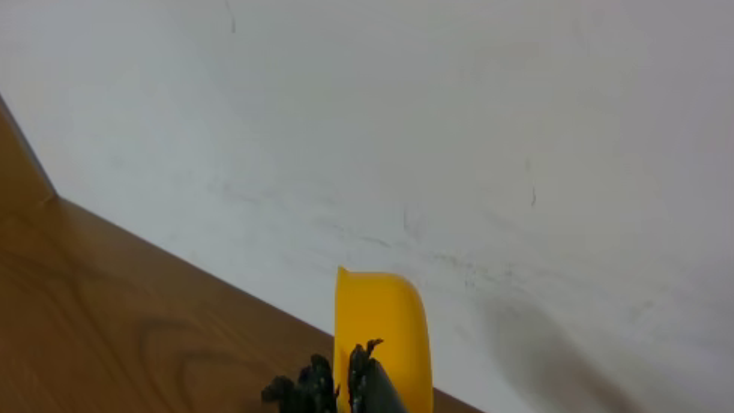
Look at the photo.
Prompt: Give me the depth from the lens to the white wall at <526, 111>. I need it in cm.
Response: ~23.0 centimetres

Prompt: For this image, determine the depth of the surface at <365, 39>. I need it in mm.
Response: ~265 millimetres

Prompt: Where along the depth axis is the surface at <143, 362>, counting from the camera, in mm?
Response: ~475 millimetres

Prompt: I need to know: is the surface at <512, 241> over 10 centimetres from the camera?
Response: Yep

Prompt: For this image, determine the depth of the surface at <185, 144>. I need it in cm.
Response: ~45.6 centimetres

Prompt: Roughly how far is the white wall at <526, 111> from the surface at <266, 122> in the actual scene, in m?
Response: ~0.194 metres

